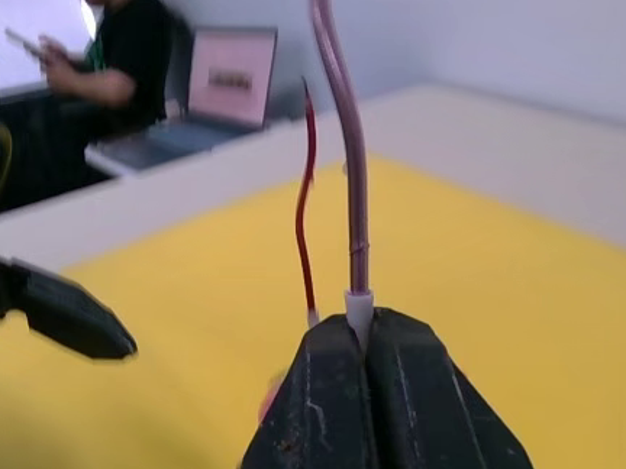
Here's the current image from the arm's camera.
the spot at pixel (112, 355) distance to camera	21.6 cm
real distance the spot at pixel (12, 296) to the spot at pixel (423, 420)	21.2 cm
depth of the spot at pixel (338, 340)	7.9 cm
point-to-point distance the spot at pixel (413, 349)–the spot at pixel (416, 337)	0.3 cm
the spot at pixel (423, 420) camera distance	6.5 cm
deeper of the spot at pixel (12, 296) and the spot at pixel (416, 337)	the spot at pixel (12, 296)
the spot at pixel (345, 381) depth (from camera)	7.1 cm
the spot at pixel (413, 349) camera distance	7.7 cm
